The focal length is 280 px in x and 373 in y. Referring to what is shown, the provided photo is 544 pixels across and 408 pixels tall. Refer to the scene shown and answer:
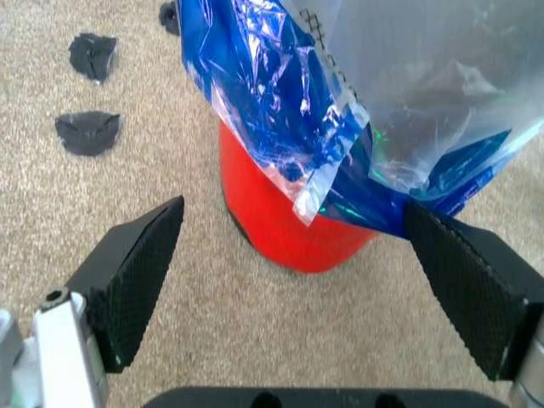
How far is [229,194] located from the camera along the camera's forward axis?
10.69 inches

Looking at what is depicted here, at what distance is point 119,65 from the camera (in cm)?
33.8

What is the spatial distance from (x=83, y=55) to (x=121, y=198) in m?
0.16

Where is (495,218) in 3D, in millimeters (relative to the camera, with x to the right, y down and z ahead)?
(310, 12, 374)

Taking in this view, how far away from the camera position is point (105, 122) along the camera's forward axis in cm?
30.4

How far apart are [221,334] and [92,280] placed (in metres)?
0.18

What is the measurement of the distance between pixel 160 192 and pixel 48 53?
196 mm

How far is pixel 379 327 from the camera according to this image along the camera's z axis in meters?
0.28

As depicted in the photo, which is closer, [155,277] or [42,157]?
[155,277]

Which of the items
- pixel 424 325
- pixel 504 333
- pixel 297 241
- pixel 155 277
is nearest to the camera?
pixel 504 333

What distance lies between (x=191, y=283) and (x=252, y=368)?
80 mm

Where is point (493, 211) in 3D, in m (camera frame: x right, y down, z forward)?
(0.309, 0.005, 0.378)

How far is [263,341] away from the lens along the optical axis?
25.2 cm

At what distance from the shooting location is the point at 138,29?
1.210 feet

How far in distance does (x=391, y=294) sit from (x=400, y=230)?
199 mm

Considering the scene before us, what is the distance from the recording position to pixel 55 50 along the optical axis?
0.33 meters

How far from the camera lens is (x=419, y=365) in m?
0.27

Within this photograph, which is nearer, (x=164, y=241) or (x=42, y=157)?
(x=164, y=241)

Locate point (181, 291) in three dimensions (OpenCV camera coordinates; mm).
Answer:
(-82, 59, 255)

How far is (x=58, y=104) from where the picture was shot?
0.30 meters

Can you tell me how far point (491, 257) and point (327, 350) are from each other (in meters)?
0.20

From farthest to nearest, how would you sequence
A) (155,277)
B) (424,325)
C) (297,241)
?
(424,325) > (297,241) > (155,277)
